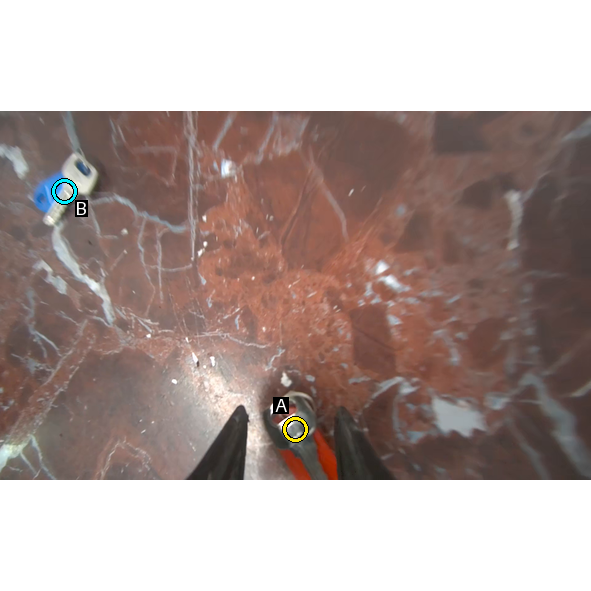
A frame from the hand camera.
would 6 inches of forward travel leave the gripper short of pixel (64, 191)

no

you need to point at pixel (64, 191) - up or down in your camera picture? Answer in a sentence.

In the wrist camera frame, the gripper points at pixel (64, 191) by going up.

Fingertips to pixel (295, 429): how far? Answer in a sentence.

The gap from the gripper tips to pixel (295, 429) is around 0.4 inches.

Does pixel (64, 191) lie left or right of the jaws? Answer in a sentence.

To bring the tool in line with pixel (64, 191), nudge it left.

